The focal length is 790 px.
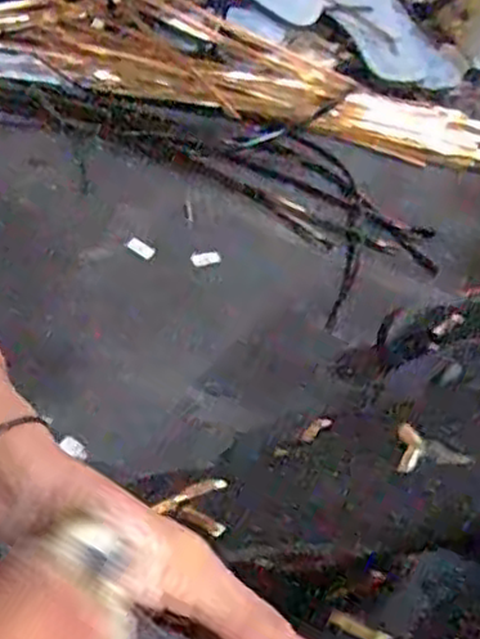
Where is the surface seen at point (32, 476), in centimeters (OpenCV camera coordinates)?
(-6.6, 5.0, 24.7)

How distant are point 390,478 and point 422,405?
0.06 meters

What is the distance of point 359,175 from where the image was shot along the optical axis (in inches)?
31.26

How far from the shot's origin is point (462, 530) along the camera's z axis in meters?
0.50

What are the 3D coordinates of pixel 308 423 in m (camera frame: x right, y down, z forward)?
(0.049, 0.076, 0.584)

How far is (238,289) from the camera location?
66.6cm

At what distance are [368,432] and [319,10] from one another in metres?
0.59

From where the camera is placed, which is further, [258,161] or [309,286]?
[258,161]

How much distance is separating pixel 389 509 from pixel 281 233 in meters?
0.30

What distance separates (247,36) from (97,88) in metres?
0.20

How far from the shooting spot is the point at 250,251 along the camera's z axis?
705mm

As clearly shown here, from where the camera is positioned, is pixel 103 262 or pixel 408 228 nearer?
pixel 103 262

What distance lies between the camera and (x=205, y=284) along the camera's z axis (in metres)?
0.67

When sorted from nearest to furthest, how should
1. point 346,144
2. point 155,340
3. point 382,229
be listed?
point 155,340
point 382,229
point 346,144

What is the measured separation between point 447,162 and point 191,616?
70.4 cm

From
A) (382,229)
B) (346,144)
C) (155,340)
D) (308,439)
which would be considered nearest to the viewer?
(308,439)

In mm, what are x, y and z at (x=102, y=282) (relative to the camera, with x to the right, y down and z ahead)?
(-117, -32, 660)

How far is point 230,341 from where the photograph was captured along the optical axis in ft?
2.07

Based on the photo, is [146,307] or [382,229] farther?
[382,229]

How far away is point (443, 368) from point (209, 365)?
0.18 metres

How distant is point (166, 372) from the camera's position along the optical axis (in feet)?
2.03

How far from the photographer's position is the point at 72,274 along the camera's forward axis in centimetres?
66.5

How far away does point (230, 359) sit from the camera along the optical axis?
0.62 meters
